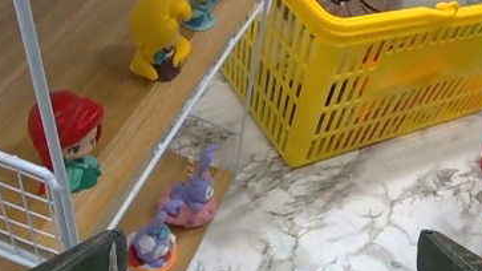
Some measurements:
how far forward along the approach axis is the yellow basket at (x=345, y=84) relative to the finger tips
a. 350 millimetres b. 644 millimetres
a
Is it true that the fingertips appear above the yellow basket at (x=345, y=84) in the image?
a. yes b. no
b
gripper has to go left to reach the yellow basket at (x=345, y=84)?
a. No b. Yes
a
